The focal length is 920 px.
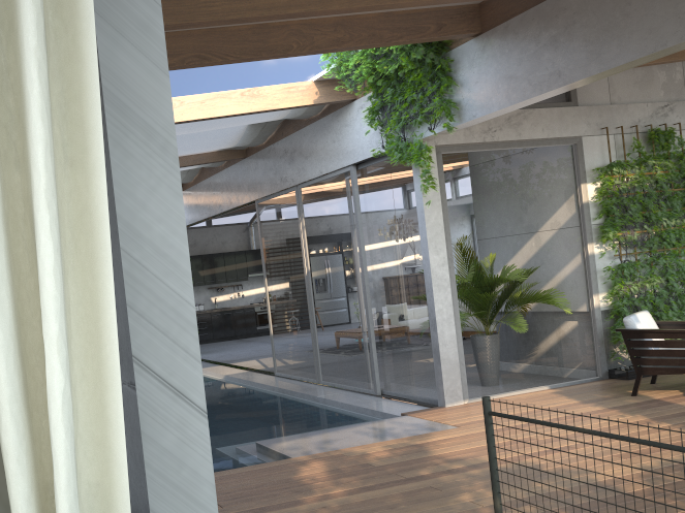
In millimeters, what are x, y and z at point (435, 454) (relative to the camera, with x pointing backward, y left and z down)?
(-7102, -716, 1533)

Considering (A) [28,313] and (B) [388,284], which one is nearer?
(A) [28,313]

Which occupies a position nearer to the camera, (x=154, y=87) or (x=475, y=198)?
(x=154, y=87)

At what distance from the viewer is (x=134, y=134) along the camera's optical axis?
1.80 m

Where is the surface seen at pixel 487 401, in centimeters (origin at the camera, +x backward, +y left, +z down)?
(-385, -60, 60)

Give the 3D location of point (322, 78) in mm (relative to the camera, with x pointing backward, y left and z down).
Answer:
(-10308, 224, -1985)

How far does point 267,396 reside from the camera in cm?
1219

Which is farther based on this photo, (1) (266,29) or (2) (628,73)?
(2) (628,73)

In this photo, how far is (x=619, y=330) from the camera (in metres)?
8.87

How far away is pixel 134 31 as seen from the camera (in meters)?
1.81

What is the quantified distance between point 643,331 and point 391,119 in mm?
3235

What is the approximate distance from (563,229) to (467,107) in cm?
232

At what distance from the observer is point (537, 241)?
32.5 feet

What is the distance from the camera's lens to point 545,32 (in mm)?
7304

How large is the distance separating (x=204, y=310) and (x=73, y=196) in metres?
22.3

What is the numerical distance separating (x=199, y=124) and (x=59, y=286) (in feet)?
31.0

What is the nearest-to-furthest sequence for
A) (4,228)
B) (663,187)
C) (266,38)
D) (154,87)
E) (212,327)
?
1. (4,228)
2. (154,87)
3. (266,38)
4. (663,187)
5. (212,327)

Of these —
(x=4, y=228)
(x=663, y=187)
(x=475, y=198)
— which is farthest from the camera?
(x=663, y=187)

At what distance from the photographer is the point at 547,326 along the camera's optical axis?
990 centimetres

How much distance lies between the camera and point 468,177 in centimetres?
962

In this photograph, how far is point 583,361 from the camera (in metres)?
10.1

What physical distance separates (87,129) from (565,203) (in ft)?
29.3

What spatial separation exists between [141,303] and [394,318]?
28.5ft
